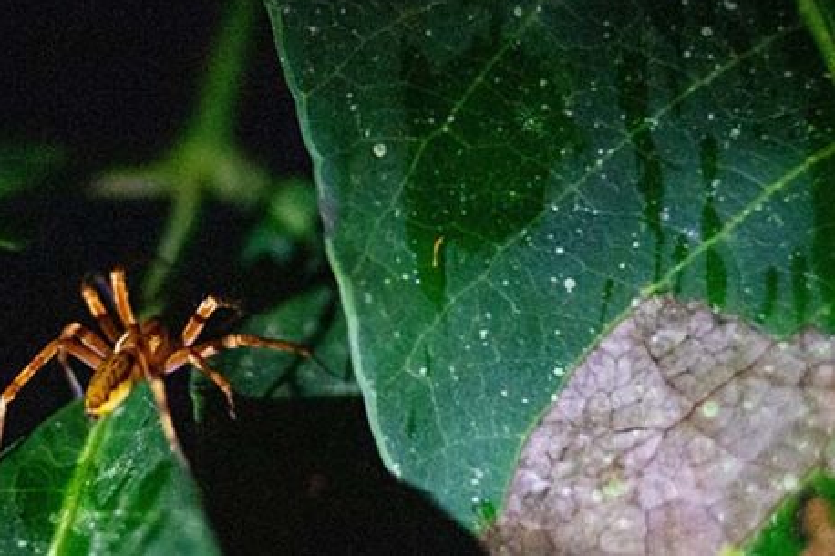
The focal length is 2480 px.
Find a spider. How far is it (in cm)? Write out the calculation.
Position in the image: (132, 360)
Opposite edges: (8, 385), (307, 349)
Size in the image = sqrt((307 - 8)^2 + (385 - 349)^2) = 301 px
Real size: about 2.8 cm
Depth = focal length * real size / size in the image = 2480 * 2.8 / 301 = 23.1 cm
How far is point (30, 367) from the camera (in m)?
0.219
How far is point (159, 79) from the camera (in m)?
0.225
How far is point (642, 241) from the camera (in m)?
0.187
